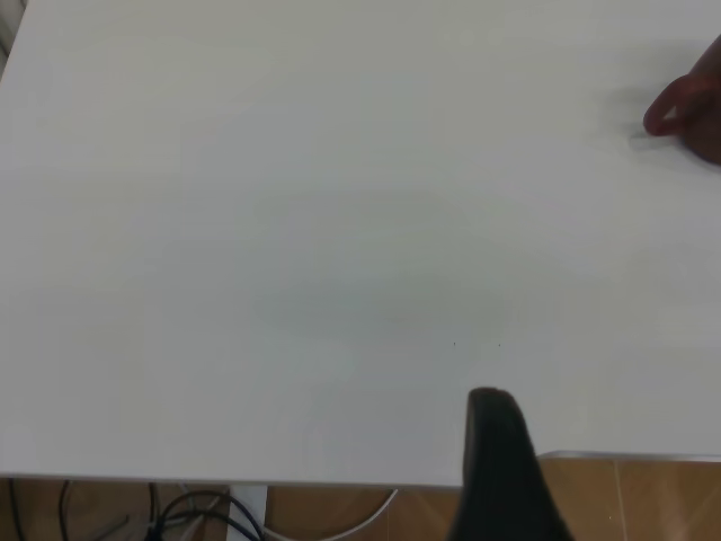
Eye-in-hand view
**Question:** Work out how far the surface at <236, 212> is from the camera's viewpoint. Roughly is fine.
**Answer:** It's about 0.55 meters away.

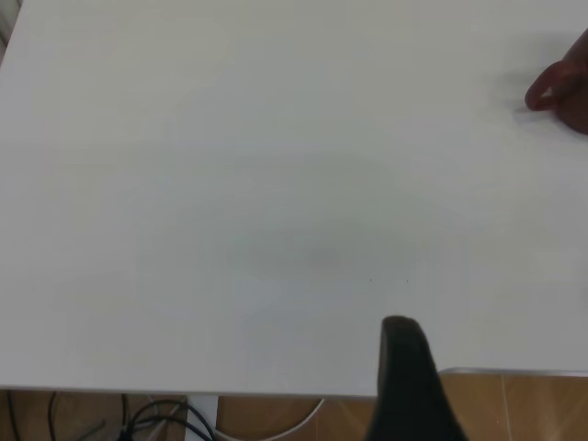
**Question:** Work out how far the surface at <280, 425> is from the camera's viewpoint. Roughly is fine.
**Answer:** It's about 1.24 meters away.

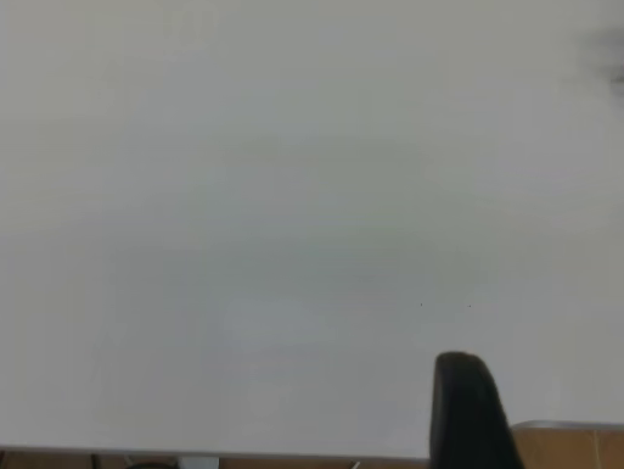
**Question:** Work out how far the surface at <608, 387> is from the camera's viewpoint. Roughly is fine.
**Answer:** It's about 0.48 meters away.

